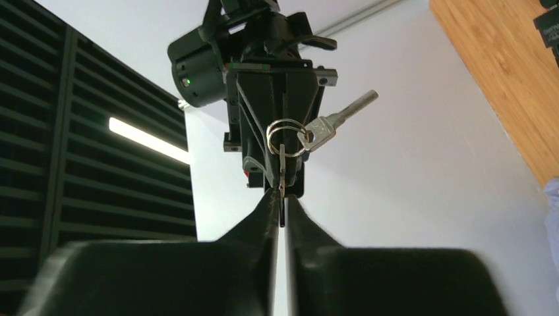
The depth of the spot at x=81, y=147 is 2.10 m.
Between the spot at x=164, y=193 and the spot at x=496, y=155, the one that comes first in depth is the spot at x=496, y=155.
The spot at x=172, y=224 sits 2.60 m from the camera.
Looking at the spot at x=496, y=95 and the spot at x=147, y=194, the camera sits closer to the spot at x=496, y=95.
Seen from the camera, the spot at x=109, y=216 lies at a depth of 2.12 m.
